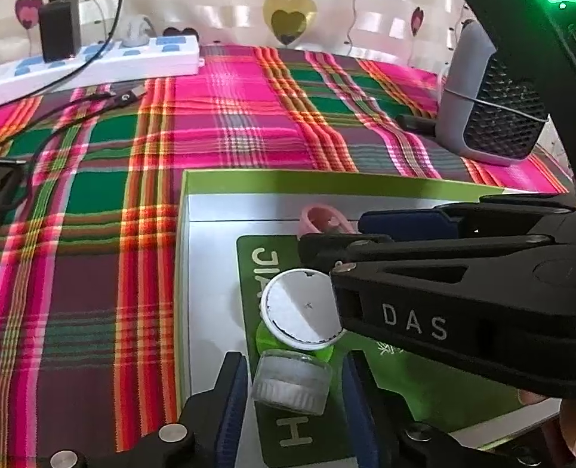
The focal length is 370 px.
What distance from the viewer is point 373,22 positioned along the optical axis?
446 mm

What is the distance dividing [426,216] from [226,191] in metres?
0.10

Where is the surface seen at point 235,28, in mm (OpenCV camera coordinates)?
(-67, -266, 420)

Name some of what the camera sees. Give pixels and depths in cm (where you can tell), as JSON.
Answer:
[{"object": "green printed card", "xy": [292, 441], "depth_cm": 12.2}, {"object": "small clear jar", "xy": [292, 379]}, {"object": "round white lid", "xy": [301, 307], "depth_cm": 12.9}, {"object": "shallow box", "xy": [197, 196], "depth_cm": 18.2}]

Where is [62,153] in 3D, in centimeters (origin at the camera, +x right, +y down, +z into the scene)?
(-16.3, -6.2, 22.8)

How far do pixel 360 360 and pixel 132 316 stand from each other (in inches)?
4.04

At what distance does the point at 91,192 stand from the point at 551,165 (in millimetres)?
485

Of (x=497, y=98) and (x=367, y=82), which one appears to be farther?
(x=367, y=82)

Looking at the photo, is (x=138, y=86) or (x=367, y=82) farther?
(x=367, y=82)

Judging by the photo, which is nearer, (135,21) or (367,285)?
(367,285)

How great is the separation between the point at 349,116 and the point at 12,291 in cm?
29.8

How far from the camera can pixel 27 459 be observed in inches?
3.77

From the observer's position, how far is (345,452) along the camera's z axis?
4.78 inches

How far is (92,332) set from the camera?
0.14m

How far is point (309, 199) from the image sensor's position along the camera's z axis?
0.648 ft

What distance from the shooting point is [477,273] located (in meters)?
0.08

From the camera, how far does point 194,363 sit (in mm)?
139

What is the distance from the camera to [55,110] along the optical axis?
255 mm
